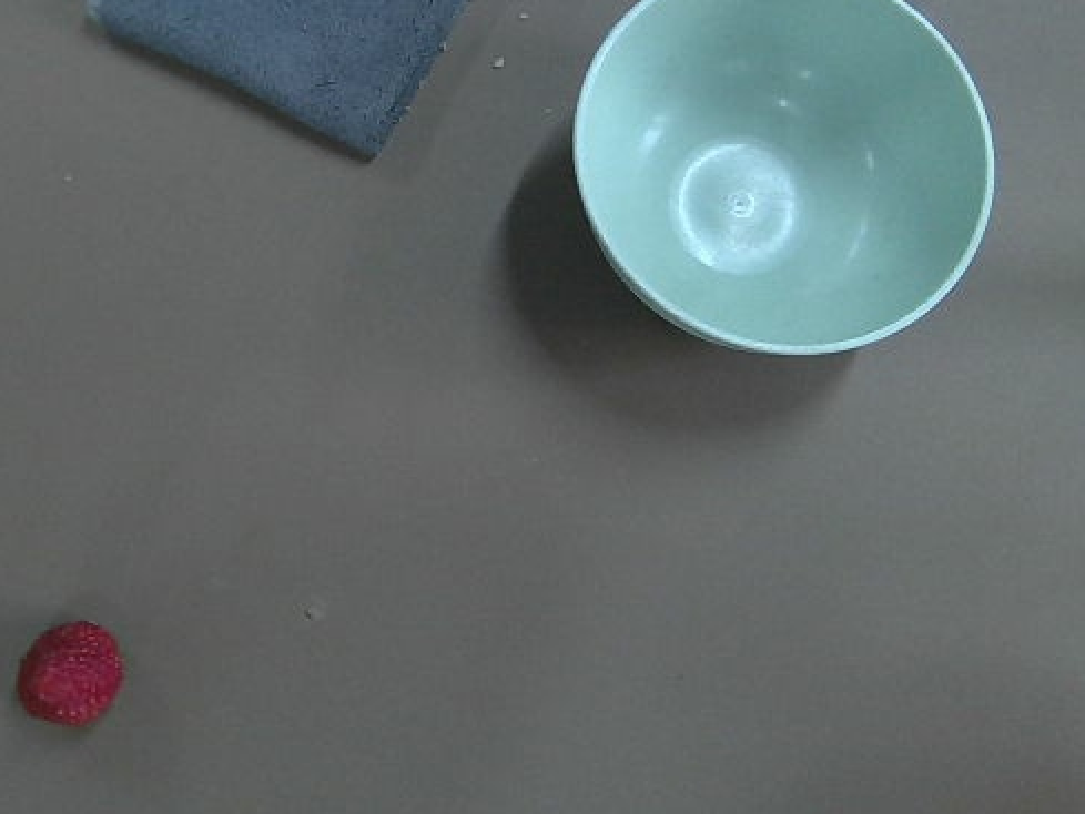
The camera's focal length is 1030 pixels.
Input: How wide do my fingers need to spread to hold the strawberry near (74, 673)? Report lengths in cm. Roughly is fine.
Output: 3 cm
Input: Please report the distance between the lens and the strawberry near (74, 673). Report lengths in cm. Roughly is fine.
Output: 32 cm
